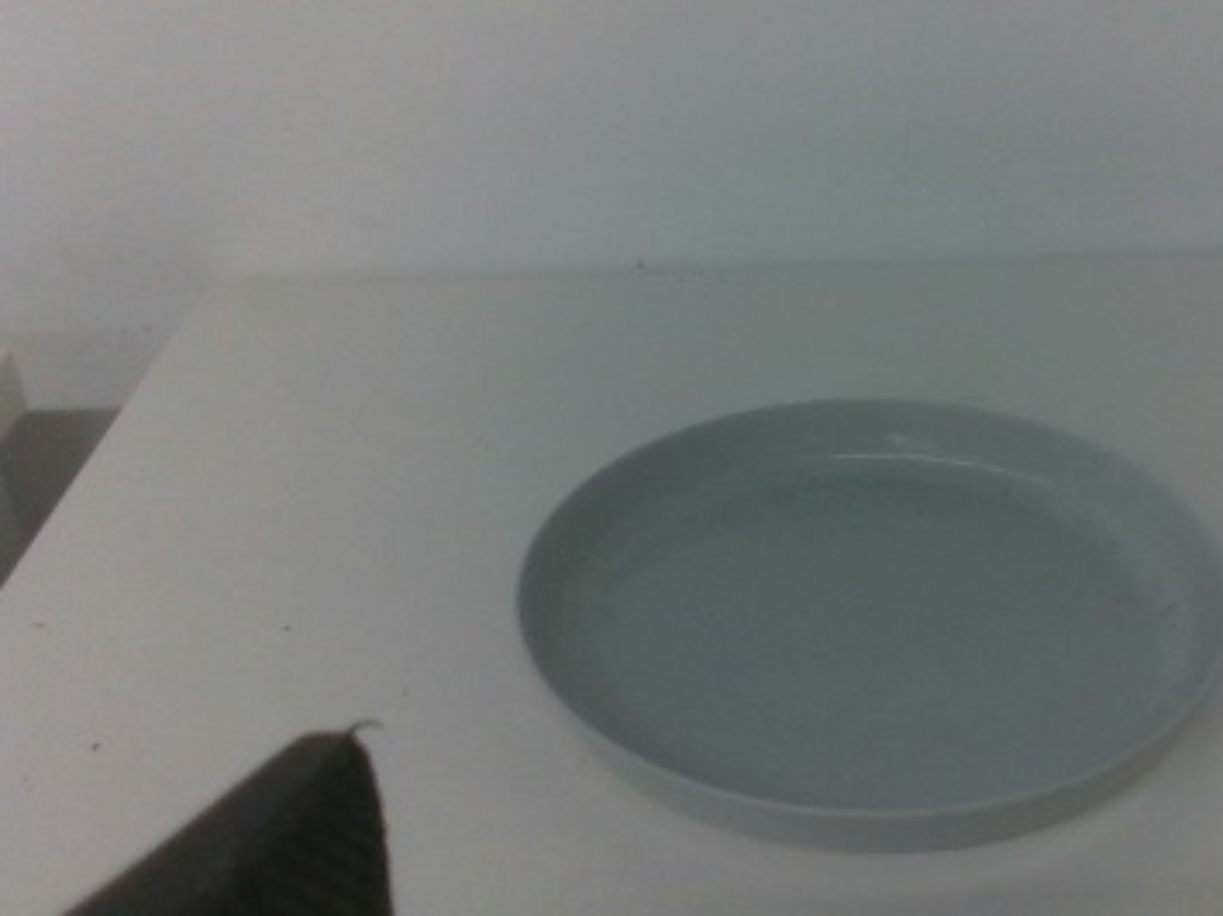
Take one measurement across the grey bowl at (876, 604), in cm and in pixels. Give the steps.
Actual size ≈ 18.0 cm
Edges: (525, 625), (1221, 625)
Apparent size = 1221 - 525 = 696 px
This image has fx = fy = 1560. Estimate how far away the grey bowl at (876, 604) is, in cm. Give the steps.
Distance from the camera = focal length · actual size / apparent size = 1560 · 18.0 / 696 = 40.3 cm
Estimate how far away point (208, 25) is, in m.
0.572
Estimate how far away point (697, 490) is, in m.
0.468
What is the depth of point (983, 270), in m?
0.625
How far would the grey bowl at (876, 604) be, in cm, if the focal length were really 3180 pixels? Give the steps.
Distance from the camera = focal length · actual size / apparent size = 3180 · 18.0 / 696 = 82.2 cm
